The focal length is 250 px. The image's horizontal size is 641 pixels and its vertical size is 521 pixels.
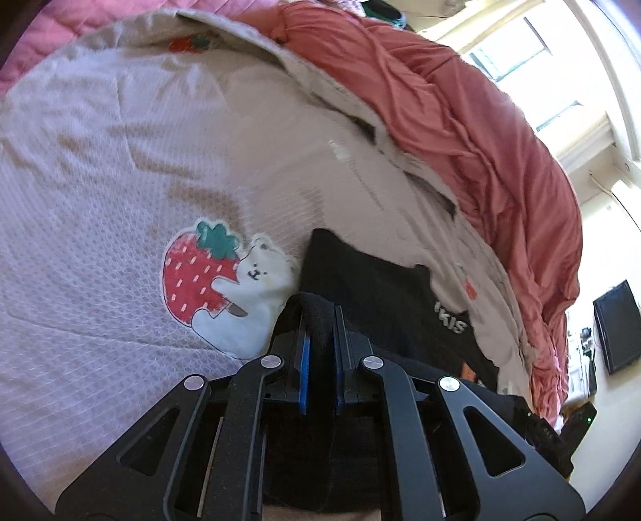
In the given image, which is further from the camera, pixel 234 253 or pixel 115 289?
pixel 234 253

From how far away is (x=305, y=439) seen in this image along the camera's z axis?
0.091 m

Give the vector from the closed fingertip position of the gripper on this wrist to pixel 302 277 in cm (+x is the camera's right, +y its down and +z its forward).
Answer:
(-1.2, -1.9, 4.4)

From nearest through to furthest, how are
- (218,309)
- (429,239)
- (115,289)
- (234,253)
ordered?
(115,289) < (218,309) < (234,253) < (429,239)

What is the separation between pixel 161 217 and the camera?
134 mm

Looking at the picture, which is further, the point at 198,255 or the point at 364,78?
the point at 364,78

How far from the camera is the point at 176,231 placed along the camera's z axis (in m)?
0.137

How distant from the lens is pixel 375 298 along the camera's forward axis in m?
0.180

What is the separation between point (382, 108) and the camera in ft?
1.196

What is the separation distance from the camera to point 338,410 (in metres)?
0.065

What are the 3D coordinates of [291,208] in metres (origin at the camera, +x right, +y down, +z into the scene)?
(-0.024, -0.040, 0.205)

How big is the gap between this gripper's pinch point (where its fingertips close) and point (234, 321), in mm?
52

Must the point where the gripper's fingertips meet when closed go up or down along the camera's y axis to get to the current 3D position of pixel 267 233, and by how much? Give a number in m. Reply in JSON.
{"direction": "up", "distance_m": 0.052}

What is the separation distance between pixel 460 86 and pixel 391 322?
0.520m

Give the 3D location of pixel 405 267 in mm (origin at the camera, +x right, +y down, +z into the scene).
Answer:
(90, 12, 249)

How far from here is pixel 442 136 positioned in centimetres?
40.7

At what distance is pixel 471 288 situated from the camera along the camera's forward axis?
378 millimetres

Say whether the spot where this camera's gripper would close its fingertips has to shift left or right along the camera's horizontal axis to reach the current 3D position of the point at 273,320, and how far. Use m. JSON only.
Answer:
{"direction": "left", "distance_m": 0.030}

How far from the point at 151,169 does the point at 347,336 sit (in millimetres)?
165

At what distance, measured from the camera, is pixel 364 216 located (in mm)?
267

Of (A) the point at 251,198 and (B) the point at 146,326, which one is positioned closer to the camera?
(B) the point at 146,326

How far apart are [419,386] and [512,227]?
2.092ft

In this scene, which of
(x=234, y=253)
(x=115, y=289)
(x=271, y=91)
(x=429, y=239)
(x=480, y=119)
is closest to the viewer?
(x=115, y=289)

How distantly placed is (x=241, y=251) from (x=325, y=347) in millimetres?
91

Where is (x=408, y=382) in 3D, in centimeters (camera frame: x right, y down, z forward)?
(2.7, 3.9, 6.6)

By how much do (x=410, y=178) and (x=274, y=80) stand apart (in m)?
0.285

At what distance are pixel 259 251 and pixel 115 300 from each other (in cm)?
10.3
